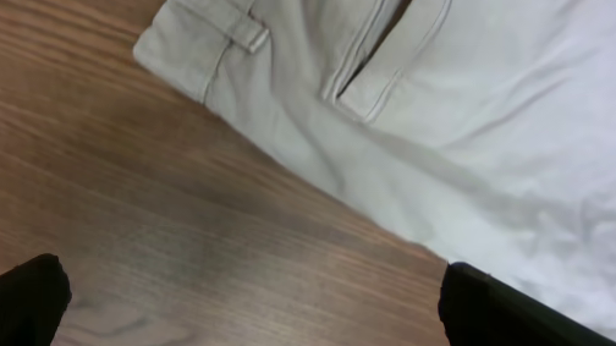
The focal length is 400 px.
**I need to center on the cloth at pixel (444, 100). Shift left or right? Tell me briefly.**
From the hand's current position, the cloth at pixel (444, 100) is to the right.

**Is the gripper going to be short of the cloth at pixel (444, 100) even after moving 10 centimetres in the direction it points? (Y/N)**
Y.

